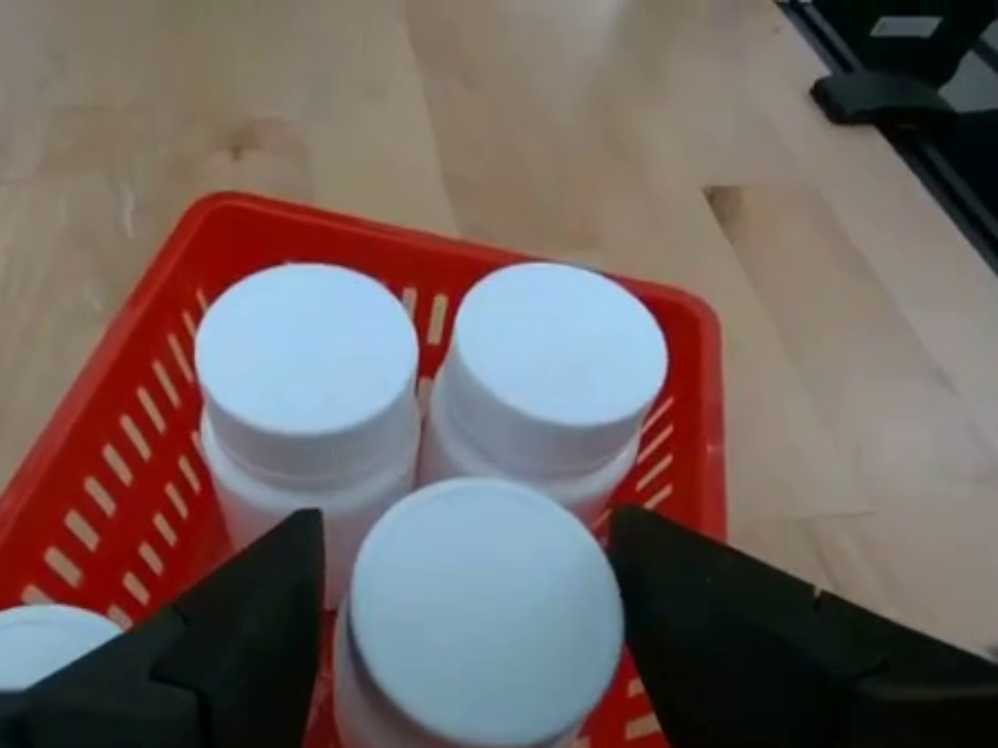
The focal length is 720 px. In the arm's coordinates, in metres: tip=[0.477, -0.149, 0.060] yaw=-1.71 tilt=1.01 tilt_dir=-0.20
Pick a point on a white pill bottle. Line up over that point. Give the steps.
White pill bottle: at (479, 618)
Going straight down, the gripper lands at: (461, 527)
Error right in the image ≈ 0.000 m
Error up in the image ≈ -0.018 m
Image right, in the arm's axes = (cos(yaw), sin(yaw)) = (cos(-1.71), sin(-1.71)) = (-0.139, -0.990)
Image up, in the arm's axes = (-sin(yaw), cos(yaw)) = (0.990, -0.139)
Move = error right * image right + error up * image up = 0.000 * (-0.139, -0.990) + (-0.018) * (0.990, -0.139) = (-0.018, 0.003) m
Goal = tip + move = (0.477, -0.149) + (-0.018, 0.003) = (0.459, -0.146) m
Length of the move = sqrt((-0.018)^2 + 0.003^2) = 0.018 m
Lined up before moving (within 0.02 m)? 0.018 < 0.02, so yes
